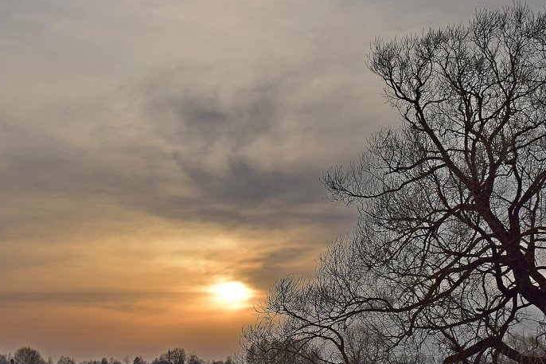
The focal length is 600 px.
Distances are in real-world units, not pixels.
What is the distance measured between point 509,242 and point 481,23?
14.2 feet

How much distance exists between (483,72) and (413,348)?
5318mm

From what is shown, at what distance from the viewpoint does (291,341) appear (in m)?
11.5

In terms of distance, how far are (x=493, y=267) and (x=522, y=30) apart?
4492 millimetres

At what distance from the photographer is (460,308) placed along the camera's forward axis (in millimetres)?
10543

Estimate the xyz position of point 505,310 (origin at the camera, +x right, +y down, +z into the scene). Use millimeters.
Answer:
(4063, 2260, 10613)

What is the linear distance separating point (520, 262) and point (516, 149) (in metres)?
2.03

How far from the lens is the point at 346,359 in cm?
1111

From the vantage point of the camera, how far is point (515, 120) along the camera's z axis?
37.3 ft

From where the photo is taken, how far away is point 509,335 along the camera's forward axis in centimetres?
1062

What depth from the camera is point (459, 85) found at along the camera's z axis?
11.5 m

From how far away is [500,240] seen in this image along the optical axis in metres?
10.5

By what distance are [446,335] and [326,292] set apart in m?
2.25

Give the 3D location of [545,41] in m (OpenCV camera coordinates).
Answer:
(4.94, -2.53, 11.31)

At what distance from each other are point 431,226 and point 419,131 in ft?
6.08

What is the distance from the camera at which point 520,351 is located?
407 inches

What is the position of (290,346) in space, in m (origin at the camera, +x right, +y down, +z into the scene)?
(0.33, 3.18, 11.46)

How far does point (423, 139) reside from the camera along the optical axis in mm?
11701
